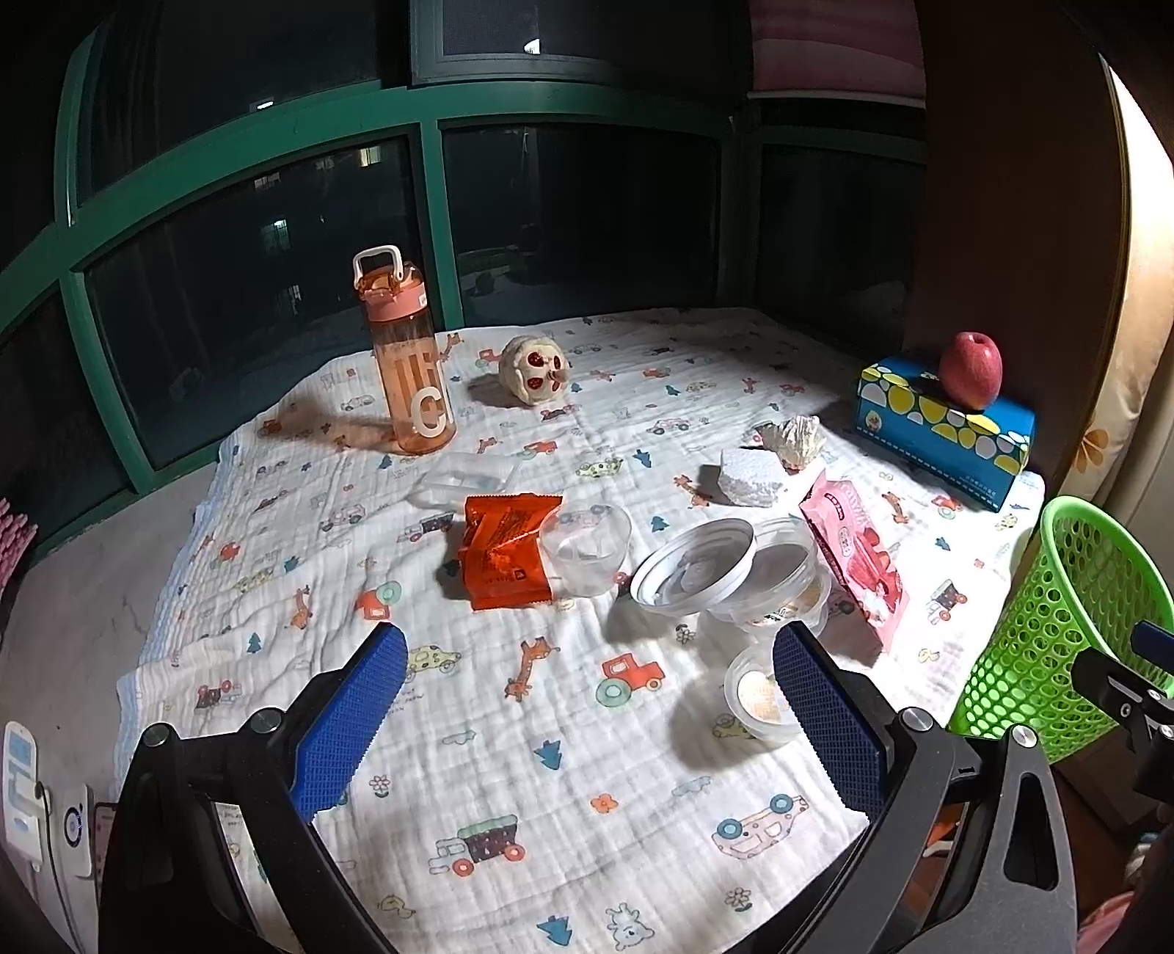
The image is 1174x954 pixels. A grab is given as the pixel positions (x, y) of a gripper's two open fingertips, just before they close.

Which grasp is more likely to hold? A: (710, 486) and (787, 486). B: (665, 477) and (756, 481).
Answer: A

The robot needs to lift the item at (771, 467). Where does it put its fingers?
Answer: [[718, 459], [790, 500]]

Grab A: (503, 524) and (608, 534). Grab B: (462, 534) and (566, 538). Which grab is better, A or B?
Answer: B

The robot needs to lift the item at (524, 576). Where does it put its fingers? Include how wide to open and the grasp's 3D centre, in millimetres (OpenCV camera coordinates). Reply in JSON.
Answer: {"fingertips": [[454, 551], [562, 556]], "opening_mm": 90, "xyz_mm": [-63, 43, 353]}

